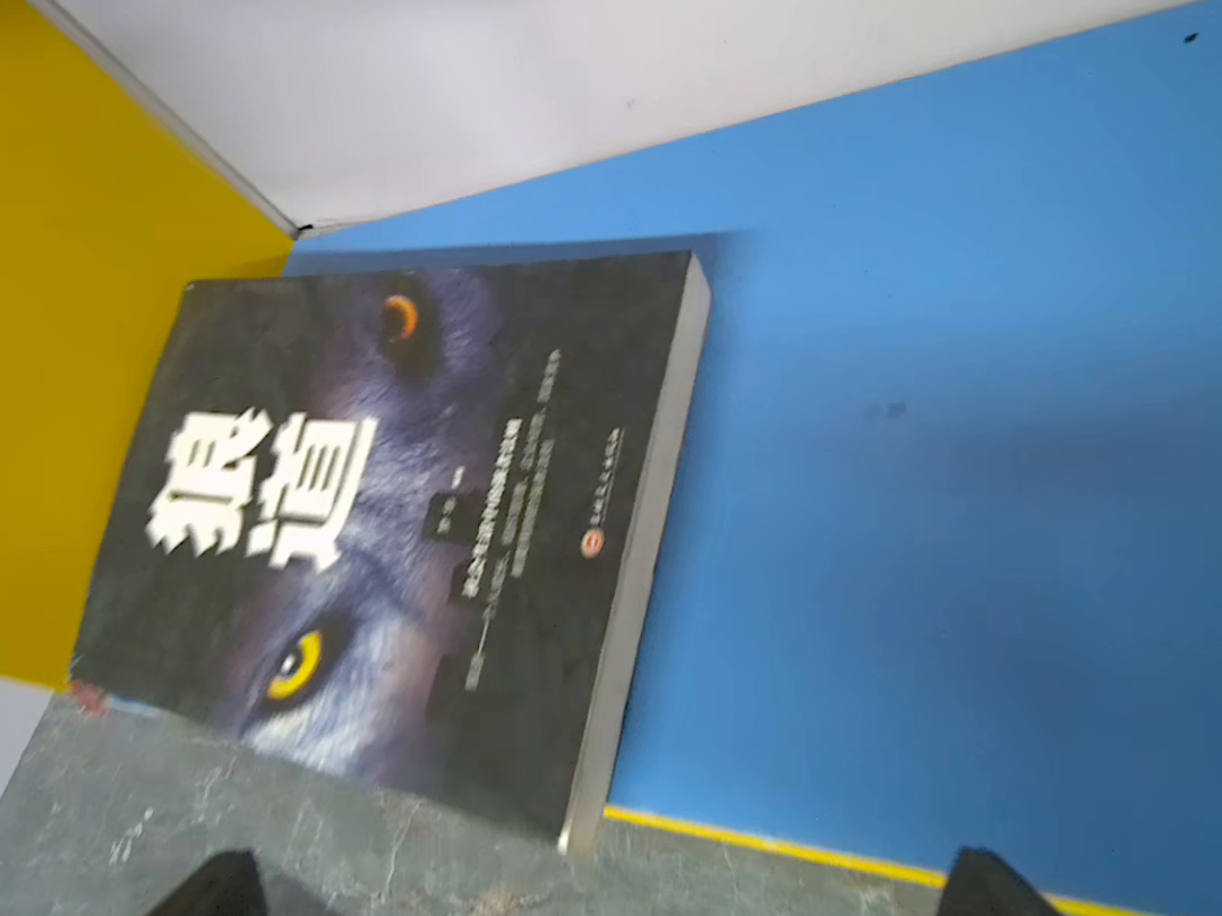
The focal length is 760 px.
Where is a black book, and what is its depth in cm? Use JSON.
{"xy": [373, 581], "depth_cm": 21.0}
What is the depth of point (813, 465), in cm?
18.9
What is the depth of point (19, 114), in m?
0.262
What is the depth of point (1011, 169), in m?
0.197
